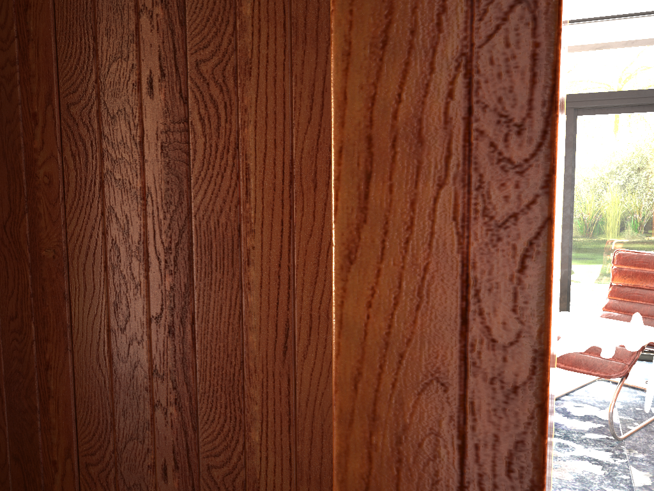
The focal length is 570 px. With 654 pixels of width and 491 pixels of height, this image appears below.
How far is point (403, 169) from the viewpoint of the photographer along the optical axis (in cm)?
39

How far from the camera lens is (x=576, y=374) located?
4.02 meters

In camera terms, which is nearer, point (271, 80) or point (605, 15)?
point (271, 80)

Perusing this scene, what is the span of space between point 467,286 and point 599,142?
4510 millimetres

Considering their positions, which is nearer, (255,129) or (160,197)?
(255,129)

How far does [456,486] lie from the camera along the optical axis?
15.6 inches

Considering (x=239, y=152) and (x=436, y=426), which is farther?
(x=239, y=152)

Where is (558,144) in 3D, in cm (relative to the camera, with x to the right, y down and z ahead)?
(15, -7, 37)

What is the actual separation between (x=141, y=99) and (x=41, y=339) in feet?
2.12

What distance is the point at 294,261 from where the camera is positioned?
1097 mm

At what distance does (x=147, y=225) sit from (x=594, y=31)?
164 inches

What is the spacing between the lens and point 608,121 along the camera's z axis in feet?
14.1

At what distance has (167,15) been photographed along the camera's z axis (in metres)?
1.15

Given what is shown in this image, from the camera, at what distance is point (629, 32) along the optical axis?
416 cm

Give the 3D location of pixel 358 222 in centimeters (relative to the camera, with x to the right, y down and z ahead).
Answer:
(2, -2, 41)

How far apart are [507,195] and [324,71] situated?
0.74m

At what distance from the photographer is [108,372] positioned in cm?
131

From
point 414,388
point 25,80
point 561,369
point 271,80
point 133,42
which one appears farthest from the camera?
point 561,369

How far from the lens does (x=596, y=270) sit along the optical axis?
443cm

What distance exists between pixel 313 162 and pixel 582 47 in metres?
4.00

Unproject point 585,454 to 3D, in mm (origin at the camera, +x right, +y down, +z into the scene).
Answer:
(1291, 1039, 2823)

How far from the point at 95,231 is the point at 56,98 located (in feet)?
1.04

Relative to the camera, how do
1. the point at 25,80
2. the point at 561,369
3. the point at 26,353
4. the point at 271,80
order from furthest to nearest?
the point at 561,369
the point at 26,353
the point at 25,80
the point at 271,80
